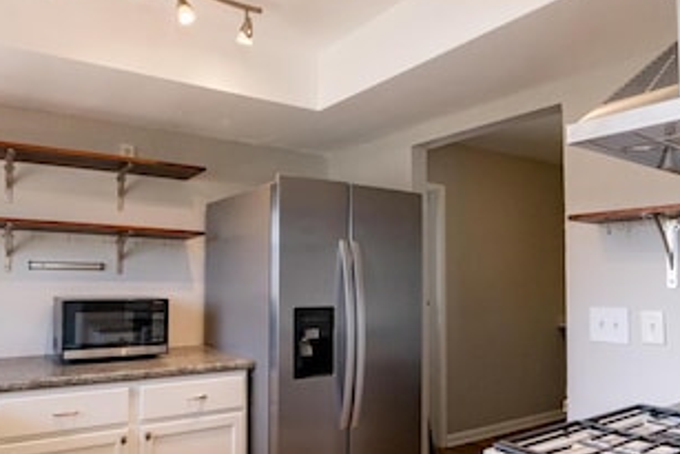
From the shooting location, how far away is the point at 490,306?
439cm

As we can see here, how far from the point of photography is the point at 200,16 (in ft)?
7.04

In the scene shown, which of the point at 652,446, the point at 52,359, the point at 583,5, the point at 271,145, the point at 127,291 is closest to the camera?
the point at 652,446

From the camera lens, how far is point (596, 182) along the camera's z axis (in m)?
2.24

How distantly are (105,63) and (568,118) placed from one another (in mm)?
1866

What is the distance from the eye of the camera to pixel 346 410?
7.72ft

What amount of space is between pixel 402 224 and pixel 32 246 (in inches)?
70.2

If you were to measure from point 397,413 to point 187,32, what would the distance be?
6.49ft

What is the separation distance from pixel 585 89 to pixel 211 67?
1509mm

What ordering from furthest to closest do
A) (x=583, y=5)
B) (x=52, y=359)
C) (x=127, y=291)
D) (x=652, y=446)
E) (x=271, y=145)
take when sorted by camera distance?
(x=271, y=145)
(x=127, y=291)
(x=52, y=359)
(x=583, y=5)
(x=652, y=446)

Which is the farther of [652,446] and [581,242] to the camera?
[581,242]

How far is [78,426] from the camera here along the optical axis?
1815 mm

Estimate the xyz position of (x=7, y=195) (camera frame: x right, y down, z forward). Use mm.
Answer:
(-1559, -143, 2236)

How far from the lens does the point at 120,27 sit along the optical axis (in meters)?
2.02

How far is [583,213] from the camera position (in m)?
2.22

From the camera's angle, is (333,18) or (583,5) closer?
(583,5)

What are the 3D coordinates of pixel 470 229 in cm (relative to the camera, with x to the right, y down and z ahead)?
(93, 4, 429)

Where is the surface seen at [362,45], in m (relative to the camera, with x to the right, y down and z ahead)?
(0.06, -0.77, 2.39)

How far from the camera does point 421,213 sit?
2762 millimetres

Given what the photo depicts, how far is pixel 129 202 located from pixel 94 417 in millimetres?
1166

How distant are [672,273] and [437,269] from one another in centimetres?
202

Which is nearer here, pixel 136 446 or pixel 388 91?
pixel 136 446

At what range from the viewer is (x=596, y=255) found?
2215 millimetres
